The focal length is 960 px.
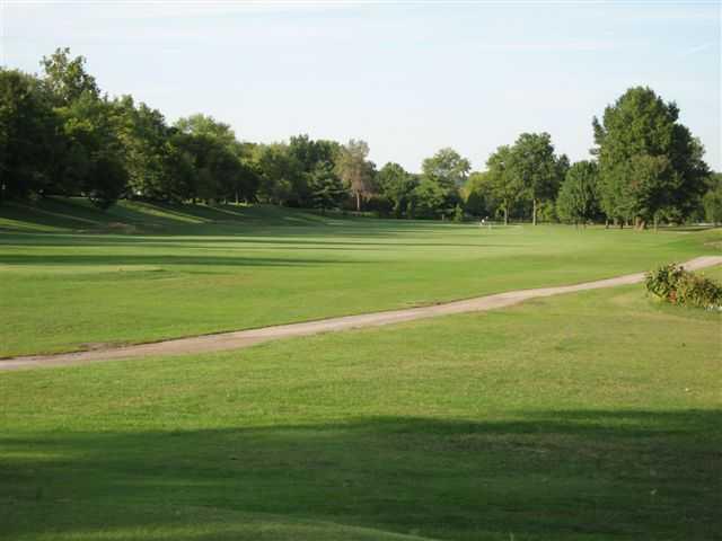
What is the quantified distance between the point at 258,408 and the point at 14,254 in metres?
34.1

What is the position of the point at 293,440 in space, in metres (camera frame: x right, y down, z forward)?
(-0.83, 2.10, 11.86)

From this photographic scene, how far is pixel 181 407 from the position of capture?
45.9ft

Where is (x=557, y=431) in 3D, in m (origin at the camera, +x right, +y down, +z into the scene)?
(2.61, 2.13, 12.74)

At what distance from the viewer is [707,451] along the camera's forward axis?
11.8m

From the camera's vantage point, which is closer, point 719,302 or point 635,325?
point 635,325

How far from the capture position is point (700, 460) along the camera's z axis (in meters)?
11.3

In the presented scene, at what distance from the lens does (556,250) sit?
6888 centimetres

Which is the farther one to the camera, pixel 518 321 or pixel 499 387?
pixel 518 321

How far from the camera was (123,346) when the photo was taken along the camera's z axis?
21000 mm

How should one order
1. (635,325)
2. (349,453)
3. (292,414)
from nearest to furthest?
(349,453)
(292,414)
(635,325)

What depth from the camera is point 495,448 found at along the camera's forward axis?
38.5ft

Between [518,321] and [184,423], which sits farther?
[518,321]

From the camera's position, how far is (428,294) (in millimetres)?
33969

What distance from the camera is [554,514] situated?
8.64 meters

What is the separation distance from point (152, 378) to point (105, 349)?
441cm

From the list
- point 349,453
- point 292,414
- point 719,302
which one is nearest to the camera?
point 349,453

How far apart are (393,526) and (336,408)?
6191 mm

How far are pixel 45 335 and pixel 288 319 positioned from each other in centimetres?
673

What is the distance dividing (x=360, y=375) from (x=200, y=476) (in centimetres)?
747

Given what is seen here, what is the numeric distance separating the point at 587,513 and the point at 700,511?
3.95 feet

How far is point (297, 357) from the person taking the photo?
62.8ft

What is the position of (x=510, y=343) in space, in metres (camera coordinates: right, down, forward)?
(3.37, 1.64, 21.66)
